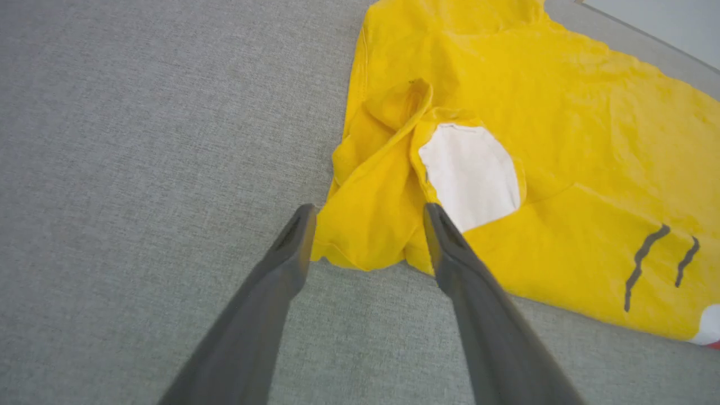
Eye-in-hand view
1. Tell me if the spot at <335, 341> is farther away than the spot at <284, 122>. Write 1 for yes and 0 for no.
0
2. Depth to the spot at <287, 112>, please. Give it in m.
0.172
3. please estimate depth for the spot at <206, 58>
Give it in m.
0.177
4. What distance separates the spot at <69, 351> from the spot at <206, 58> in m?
0.178
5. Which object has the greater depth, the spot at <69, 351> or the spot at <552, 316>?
spot at <552, 316>
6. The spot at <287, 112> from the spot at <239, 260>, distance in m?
0.093
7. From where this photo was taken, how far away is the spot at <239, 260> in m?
0.144
